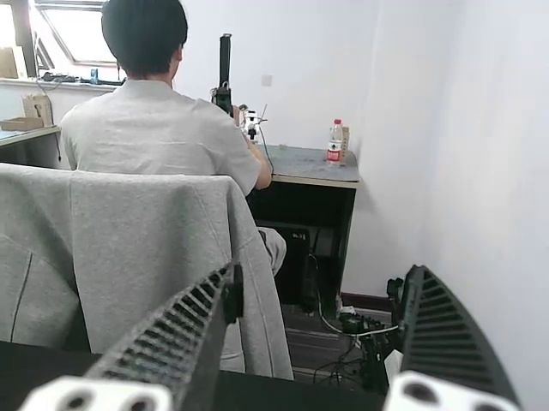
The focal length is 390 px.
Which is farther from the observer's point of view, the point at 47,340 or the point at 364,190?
the point at 364,190

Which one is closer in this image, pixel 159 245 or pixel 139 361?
pixel 139 361

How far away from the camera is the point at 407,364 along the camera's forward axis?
8.4 centimetres

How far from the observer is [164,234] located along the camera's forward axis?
2.133 ft

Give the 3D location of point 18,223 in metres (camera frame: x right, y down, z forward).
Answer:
(-0.455, 0.030, 0.669)

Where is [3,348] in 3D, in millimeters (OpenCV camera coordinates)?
(-398, 204, 550)

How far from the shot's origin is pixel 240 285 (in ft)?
0.408

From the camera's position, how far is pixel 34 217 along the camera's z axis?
670 millimetres

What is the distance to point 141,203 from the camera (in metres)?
0.635

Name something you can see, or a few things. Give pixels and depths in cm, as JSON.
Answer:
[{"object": "grey jacket", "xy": [129, 248], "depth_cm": 65.3}]

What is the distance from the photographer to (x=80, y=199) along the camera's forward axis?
0.638 meters

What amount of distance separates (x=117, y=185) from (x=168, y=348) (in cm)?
59.7

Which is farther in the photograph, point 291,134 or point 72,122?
point 291,134

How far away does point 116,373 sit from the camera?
82 mm

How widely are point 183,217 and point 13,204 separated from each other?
29.4 centimetres

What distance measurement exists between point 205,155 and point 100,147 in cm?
20.1

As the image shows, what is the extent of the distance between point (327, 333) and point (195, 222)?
1212 millimetres

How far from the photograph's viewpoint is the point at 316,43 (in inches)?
70.62
